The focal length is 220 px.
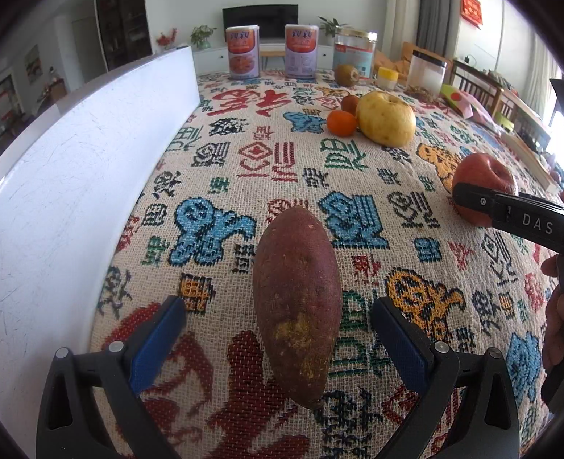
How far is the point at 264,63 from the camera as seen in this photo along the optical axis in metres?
1.99

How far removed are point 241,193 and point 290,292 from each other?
99 millimetres

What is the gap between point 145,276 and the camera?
0.391 ft

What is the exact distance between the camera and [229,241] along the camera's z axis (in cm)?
13.7

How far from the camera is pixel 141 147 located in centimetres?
15.8

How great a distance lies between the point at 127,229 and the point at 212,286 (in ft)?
0.29

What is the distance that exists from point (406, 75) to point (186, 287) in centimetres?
227.2

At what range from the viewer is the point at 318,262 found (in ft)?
0.30

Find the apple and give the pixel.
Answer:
(482, 176)

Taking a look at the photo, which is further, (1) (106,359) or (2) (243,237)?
(2) (243,237)

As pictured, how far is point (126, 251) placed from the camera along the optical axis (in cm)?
13.0

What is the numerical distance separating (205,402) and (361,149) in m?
0.24

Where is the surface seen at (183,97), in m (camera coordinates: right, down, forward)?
(-0.124, -0.170, 0.229)

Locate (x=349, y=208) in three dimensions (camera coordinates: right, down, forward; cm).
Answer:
(4.8, -1.5, 15.5)

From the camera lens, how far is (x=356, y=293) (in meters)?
0.12

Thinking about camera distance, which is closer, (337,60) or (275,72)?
(337,60)

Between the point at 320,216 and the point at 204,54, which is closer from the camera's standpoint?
the point at 320,216

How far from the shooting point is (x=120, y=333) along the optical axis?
95 mm
